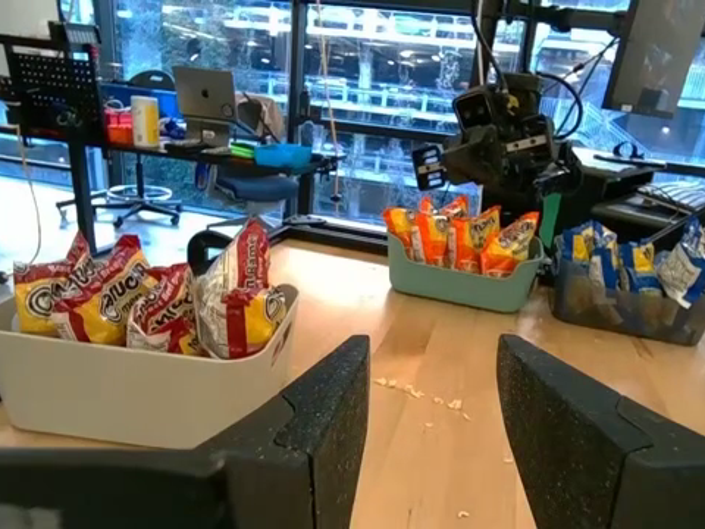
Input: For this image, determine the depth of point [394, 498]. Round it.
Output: 31 cm or so.
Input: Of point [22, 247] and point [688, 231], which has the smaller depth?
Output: Should be point [688, 231].
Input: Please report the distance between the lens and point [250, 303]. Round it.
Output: I'd say 32 cm.
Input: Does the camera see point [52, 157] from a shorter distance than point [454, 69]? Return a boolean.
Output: false
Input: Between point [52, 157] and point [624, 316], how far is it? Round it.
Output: ~423 cm
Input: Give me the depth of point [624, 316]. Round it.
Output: Maybe 56 cm.
